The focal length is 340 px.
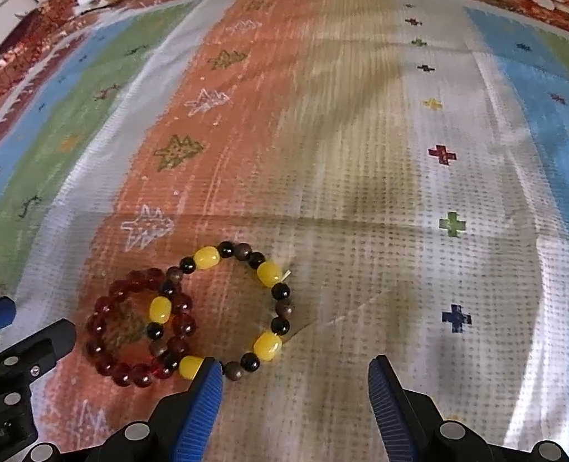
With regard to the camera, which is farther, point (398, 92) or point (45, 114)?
point (45, 114)

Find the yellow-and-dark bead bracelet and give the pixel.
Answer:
(241,303)

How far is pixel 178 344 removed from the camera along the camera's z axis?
16.6 centimetres

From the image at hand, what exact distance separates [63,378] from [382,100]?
297 mm

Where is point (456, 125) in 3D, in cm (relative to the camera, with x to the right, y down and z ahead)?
(12.6, -8.4, 22.7)

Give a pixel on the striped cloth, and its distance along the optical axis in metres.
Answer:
(469, 253), 0.172 metres

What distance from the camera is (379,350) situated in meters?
0.15

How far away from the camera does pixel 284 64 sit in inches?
11.61

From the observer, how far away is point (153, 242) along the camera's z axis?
0.688 feet

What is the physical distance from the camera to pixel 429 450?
2.44 inches

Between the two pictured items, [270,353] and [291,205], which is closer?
[270,353]

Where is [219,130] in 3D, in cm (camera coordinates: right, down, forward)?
(-5.0, -7.9, 25.6)

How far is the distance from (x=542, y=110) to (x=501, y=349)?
23.2cm

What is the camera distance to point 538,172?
196mm

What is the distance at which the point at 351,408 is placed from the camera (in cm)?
14.2

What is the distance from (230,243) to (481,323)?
144 mm

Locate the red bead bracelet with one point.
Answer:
(117,325)

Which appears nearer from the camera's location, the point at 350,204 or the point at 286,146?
the point at 350,204

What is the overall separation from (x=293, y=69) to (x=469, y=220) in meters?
0.20

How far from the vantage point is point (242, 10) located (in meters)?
0.39
